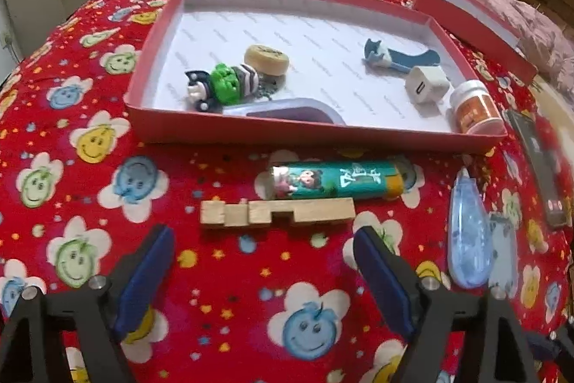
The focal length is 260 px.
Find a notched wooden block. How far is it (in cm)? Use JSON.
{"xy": [278, 212], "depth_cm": 12.4}
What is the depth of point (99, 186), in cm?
12.9
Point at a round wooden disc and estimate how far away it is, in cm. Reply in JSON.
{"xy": [267, 59], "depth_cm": 16.4}
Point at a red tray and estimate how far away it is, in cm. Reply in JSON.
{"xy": [308, 132], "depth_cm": 13.5}
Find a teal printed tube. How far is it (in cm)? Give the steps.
Position in the image: (336, 181)
Edge pixels: (338, 161), (338, 198)
Size in pixels = 198 - 161 = 37 px
True size ~ 2.0 cm
Depth = focal length * true size / size in pixels = 260 * 2.0 / 37 = 14.1 cm
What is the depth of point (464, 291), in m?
0.12
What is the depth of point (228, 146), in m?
0.15
